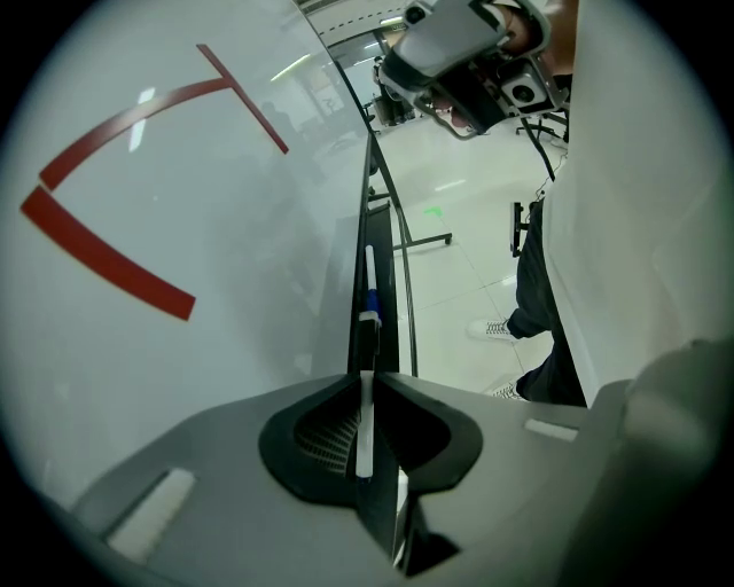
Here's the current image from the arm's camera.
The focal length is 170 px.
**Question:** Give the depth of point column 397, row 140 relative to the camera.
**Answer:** 242.9 centimeters

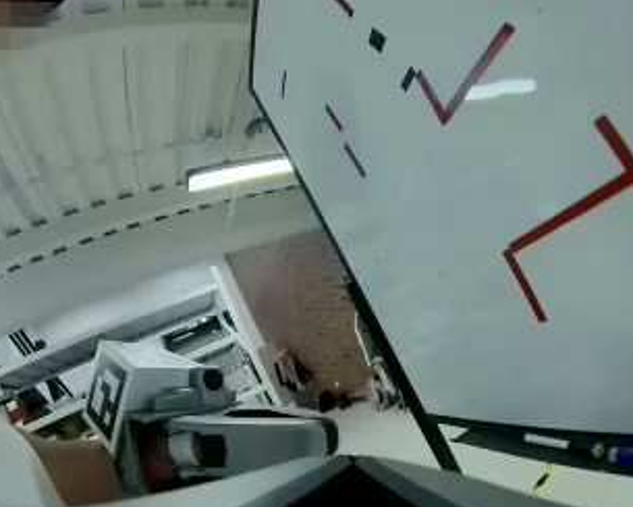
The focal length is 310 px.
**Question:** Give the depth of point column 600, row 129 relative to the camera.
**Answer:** 16.2 centimeters

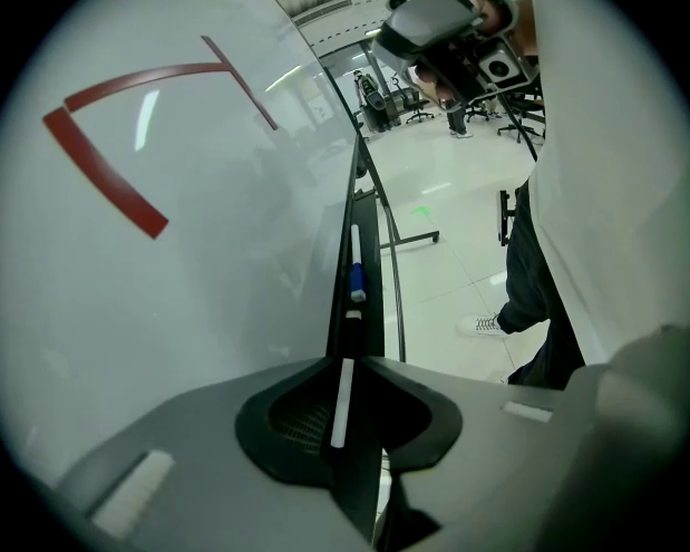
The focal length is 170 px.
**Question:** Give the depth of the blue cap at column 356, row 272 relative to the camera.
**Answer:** 17.3 centimeters

